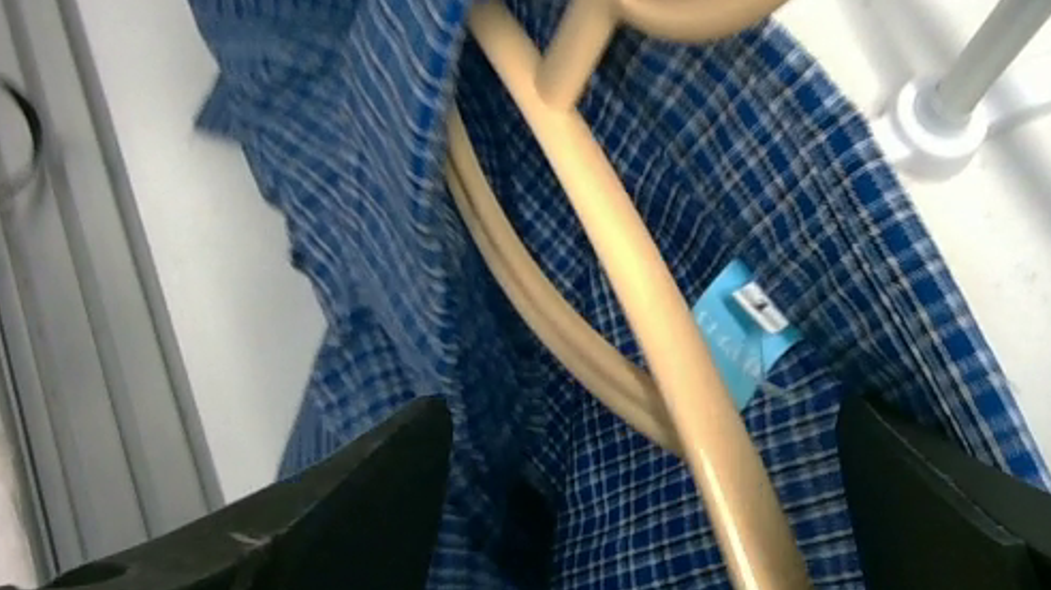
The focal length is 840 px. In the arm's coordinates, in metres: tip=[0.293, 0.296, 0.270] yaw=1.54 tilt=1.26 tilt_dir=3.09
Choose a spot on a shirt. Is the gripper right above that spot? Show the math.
Shirt: at (763, 150)
Spot straight below the gripper: (633, 415)
Error right in the picture ≈ 0.020 m
Error up in the picture ≈ 0.037 m
Picture right, in the arm's axes = (cos(yaw), sin(yaw)) = (cos(1.54), sin(1.54)) = (0.031, 1.000)
Picture up, in the arm's axes = (-sin(yaw), cos(yaw)) = (-1.000, 0.031)
Move = error right · picture right + error up · picture up = 0.020 · (0.031, 1.000) + 0.037 · (-1.000, 0.031) = (-0.036, 0.021) m
Goal = tip + move = (0.293, 0.296) + (-0.036, 0.021) = (0.257, 0.317) m
Length of the move = √((-0.036)² + 0.021²) = 0.042 m
Lined up (within 0.02 m)? 0.042 ≥ 0.02, so no
